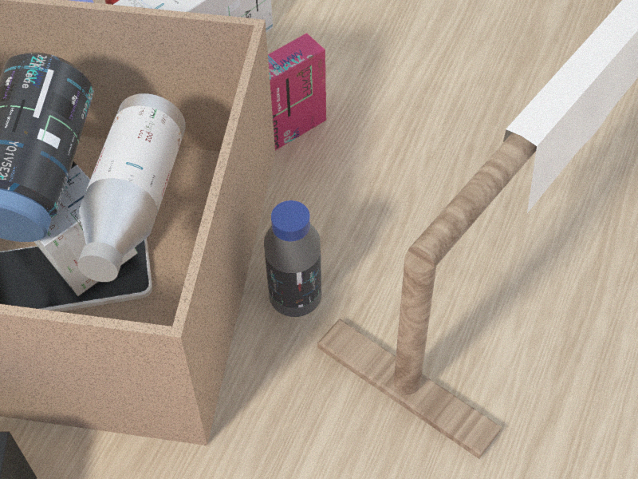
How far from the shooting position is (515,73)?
3.471ft

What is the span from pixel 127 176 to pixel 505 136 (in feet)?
0.93

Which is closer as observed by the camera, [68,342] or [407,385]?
[68,342]

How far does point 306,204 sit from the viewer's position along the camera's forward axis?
968 millimetres

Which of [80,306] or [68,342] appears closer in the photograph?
[68,342]

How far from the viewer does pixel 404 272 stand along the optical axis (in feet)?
2.34

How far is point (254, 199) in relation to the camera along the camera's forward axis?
0.92 m

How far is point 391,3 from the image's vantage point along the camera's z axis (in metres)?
1.12

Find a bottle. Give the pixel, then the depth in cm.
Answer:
[128,183], 79.8 cm

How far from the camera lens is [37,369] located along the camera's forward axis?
30.22 inches

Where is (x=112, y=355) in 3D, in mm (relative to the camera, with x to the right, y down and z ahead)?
(-142, 80, 731)

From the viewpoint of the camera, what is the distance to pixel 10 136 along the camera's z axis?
2.625 feet

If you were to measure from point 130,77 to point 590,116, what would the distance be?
1.302 ft

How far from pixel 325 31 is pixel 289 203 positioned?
32.9 centimetres

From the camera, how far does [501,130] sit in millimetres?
1015

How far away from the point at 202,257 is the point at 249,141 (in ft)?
0.52

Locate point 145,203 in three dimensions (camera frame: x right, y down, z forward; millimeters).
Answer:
(-131, -27, 799)

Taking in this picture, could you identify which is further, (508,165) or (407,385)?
(407,385)
